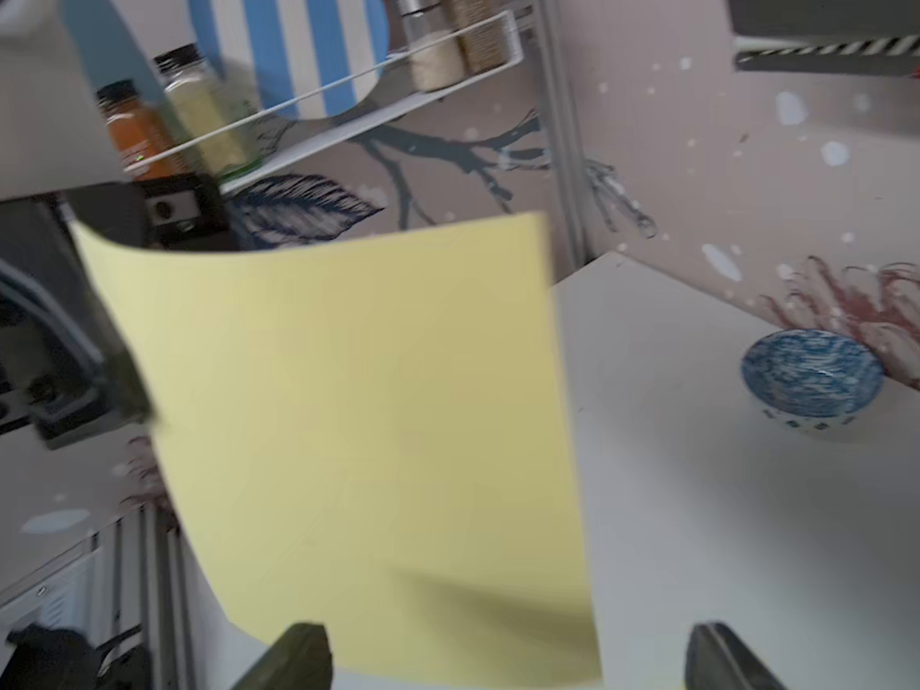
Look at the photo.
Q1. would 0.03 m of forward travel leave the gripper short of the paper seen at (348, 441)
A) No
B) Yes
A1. A) No

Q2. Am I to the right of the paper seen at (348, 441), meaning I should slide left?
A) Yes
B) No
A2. A) Yes

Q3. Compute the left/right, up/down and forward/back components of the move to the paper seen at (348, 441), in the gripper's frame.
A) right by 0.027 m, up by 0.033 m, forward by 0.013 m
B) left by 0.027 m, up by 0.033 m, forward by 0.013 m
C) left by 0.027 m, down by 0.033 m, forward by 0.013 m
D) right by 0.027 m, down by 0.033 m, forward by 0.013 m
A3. B) left by 0.027 m, up by 0.033 m, forward by 0.013 m

